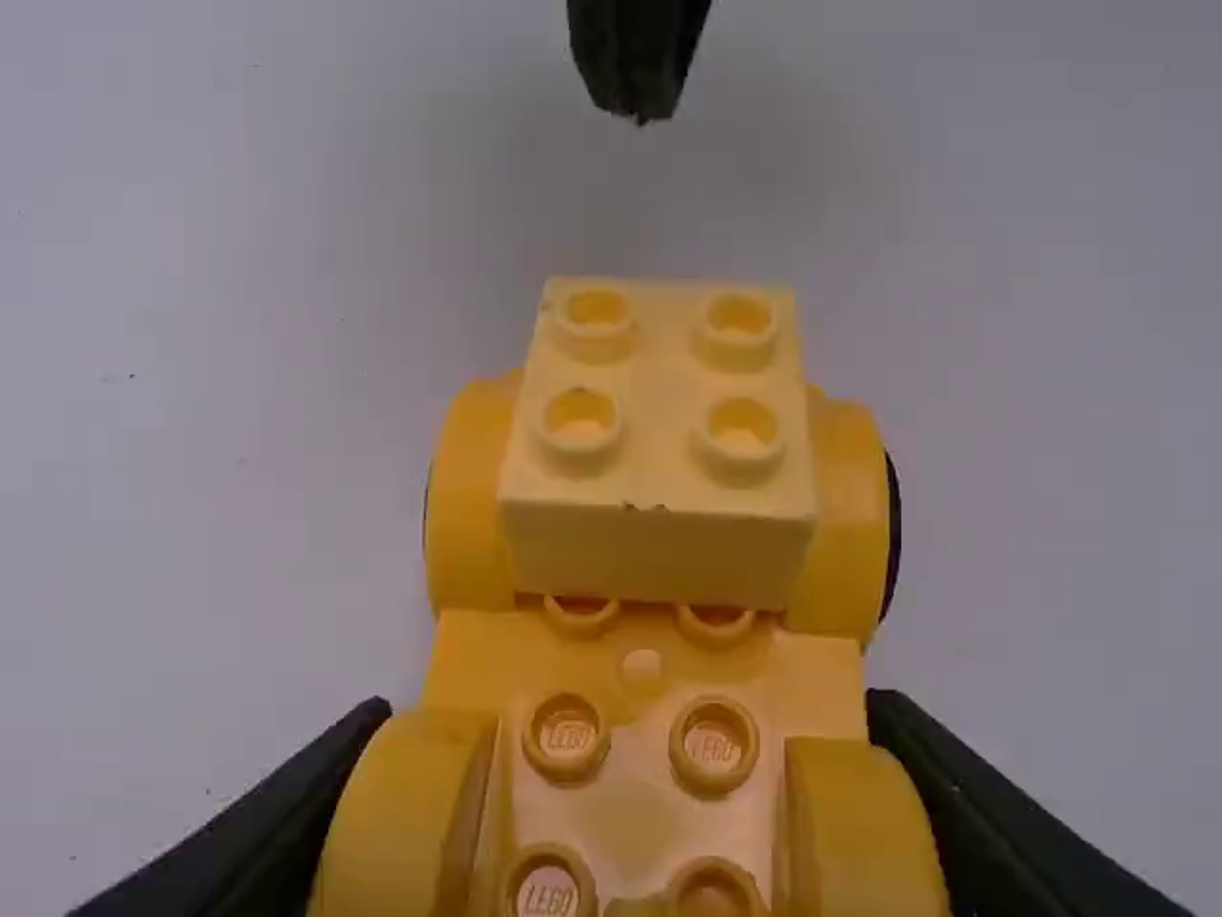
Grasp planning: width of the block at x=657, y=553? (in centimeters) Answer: approx. 3.1 cm
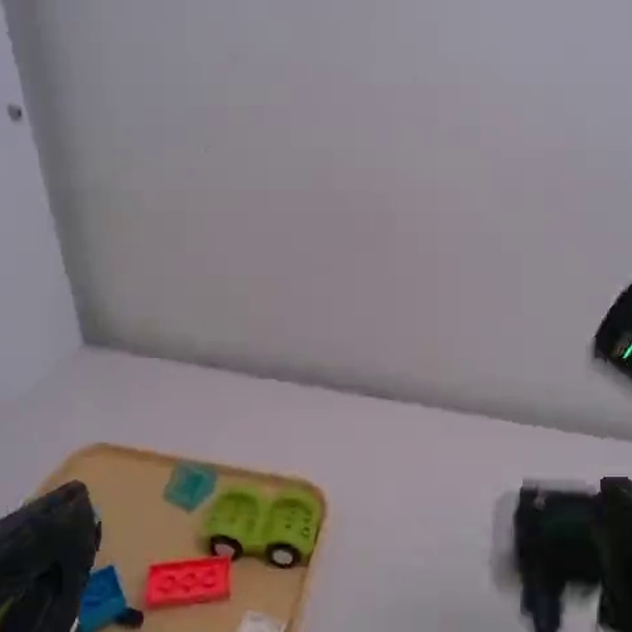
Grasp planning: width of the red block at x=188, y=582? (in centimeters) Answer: approx. 3.4 cm
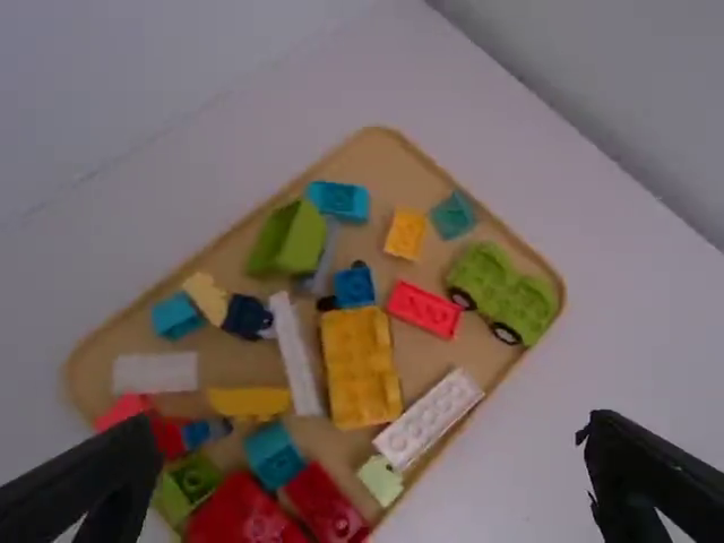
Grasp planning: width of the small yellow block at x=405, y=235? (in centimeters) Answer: approx. 3.3 cm
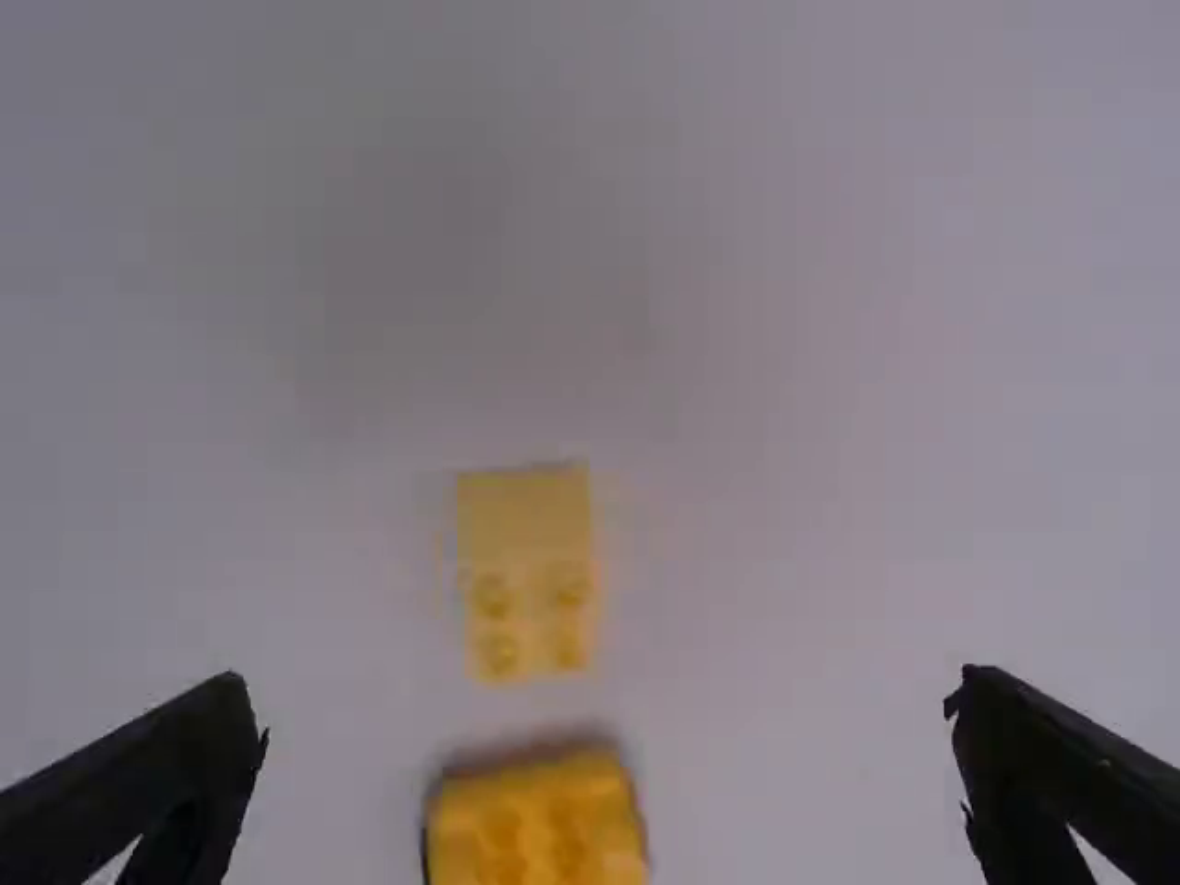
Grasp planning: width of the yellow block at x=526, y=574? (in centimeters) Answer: approx. 3.3 cm
